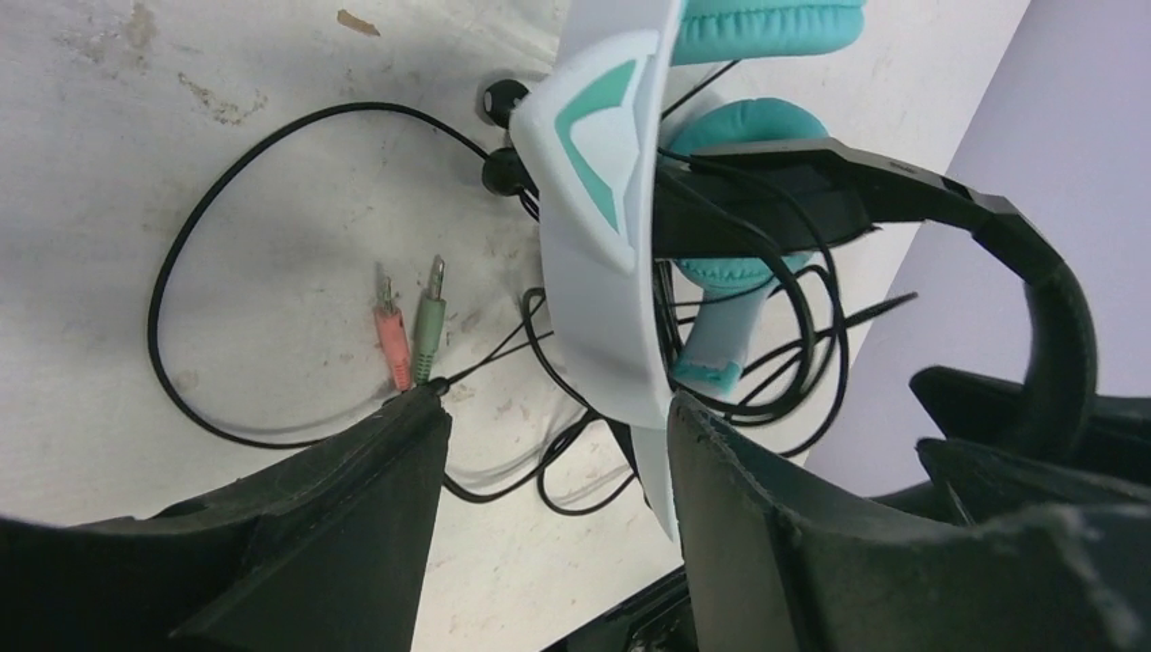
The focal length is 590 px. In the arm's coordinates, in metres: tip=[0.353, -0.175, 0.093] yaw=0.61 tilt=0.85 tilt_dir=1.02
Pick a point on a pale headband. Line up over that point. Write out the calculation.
Pale headband: at (597, 231)
Going straight down, the gripper lands at: (383, 289)
Error right in the image ≈ 0.009 m
Error up in the image ≈ 0.045 m
Image right, in the arm's axes = (cos(yaw), sin(yaw)) = (cos(0.61), sin(0.61)) = (0.820, 0.573)
Image up, in the arm's axes = (-sin(yaw), cos(yaw)) = (-0.573, 0.820)
Move = error right × image right + error up × image up = 0.009 × (0.820, 0.573) + 0.045 × (-0.573, 0.820) = (-0.018, 0.042) m
New position = tip + move = (0.353, -0.175) + (-0.018, 0.042) = (0.335, -0.133) m
Distance to move = √((-0.018)² + 0.042²) = 0.046 m
Lined up before the move (within 0.02 m)? 0.046 ≥ 0.02, so no
